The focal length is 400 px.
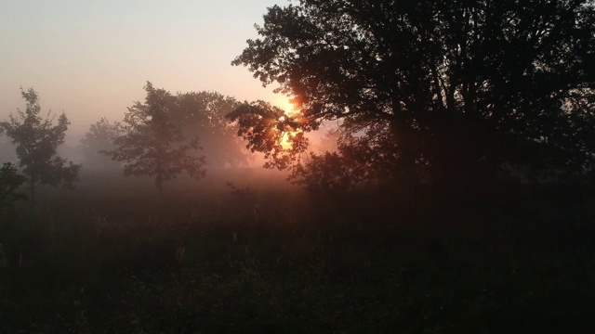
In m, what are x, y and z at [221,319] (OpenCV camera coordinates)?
(-1.34, 2.70, 7.14)

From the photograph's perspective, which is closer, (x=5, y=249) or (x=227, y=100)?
(x=5, y=249)

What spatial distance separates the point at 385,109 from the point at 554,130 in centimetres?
583

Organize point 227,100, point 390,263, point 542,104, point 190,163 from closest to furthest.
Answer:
point 390,263 → point 542,104 → point 190,163 → point 227,100

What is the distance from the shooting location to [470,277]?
27.3ft

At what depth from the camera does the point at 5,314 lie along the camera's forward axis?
814 centimetres

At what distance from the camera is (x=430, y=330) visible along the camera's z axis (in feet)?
21.0

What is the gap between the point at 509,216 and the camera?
42.1 feet

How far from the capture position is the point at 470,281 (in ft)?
26.8

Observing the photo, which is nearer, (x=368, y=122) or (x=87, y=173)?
(x=368, y=122)

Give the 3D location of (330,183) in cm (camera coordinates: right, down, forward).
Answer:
(121, 60, 1485)

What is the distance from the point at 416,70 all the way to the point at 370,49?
1752 millimetres

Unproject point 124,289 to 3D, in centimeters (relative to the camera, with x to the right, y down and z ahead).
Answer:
(-403, 284, 939)

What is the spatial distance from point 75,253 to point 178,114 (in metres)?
36.5

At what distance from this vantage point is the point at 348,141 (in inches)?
699

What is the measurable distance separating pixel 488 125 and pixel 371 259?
22.5 feet

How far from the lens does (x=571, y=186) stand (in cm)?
1564

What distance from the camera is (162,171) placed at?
25.0 m

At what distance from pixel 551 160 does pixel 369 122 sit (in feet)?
21.9

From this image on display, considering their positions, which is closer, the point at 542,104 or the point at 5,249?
the point at 5,249

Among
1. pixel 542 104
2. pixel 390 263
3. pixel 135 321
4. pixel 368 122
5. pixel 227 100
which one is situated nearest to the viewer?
pixel 135 321

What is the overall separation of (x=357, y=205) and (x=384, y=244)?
134 inches

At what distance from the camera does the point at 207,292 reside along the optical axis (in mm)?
8234
